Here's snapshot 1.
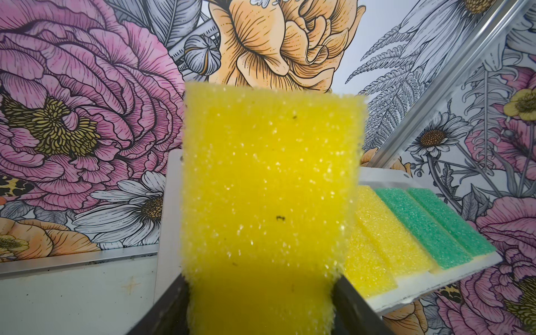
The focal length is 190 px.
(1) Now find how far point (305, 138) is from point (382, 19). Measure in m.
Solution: 0.398 m
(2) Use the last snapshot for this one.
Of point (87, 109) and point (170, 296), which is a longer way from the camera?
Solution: point (87, 109)
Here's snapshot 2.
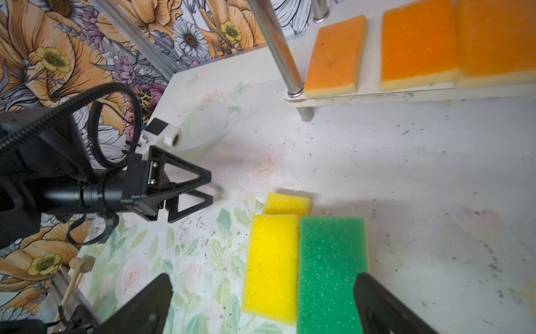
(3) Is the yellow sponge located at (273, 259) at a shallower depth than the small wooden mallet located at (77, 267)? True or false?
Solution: true
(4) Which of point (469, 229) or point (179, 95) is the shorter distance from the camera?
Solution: point (469, 229)
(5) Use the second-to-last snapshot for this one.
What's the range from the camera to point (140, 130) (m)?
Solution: 0.307 m
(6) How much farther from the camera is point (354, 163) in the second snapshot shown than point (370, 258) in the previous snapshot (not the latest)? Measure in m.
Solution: 0.093 m
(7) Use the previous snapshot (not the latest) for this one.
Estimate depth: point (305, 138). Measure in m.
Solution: 0.067 m
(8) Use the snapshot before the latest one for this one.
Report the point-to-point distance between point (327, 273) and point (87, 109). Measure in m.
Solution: 0.351 m
